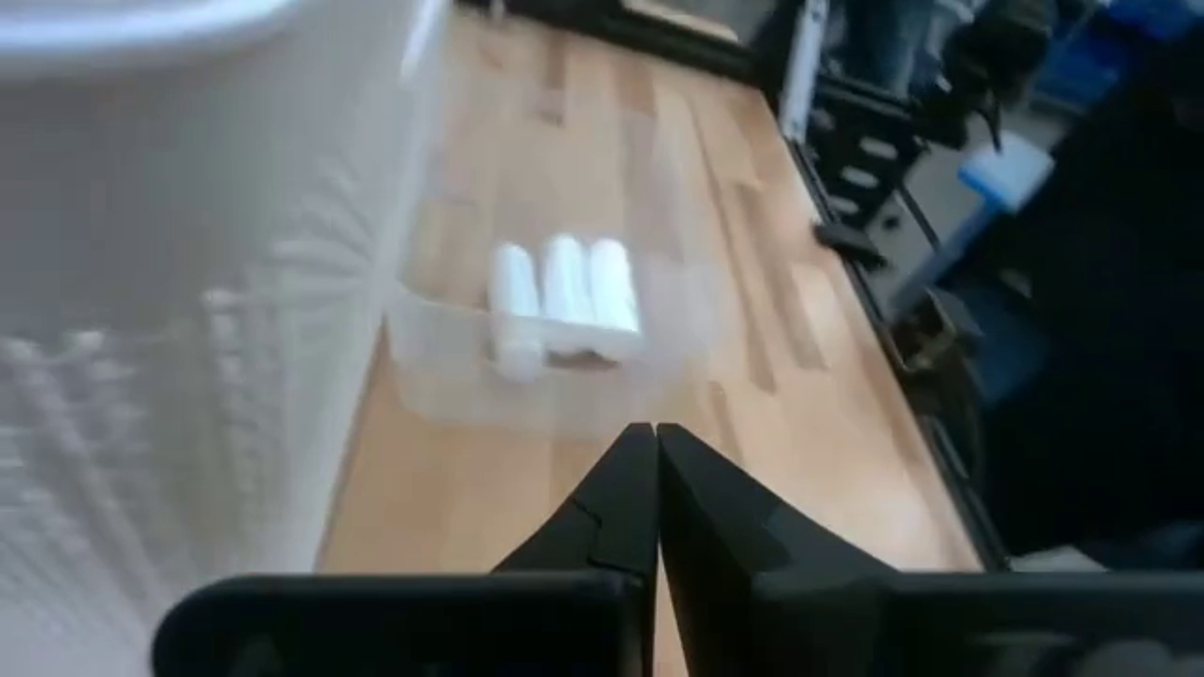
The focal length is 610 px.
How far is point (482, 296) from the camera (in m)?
0.350
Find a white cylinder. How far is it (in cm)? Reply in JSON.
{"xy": [512, 279], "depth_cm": 32.8}
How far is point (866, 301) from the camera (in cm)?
47.4
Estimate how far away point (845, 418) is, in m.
0.375
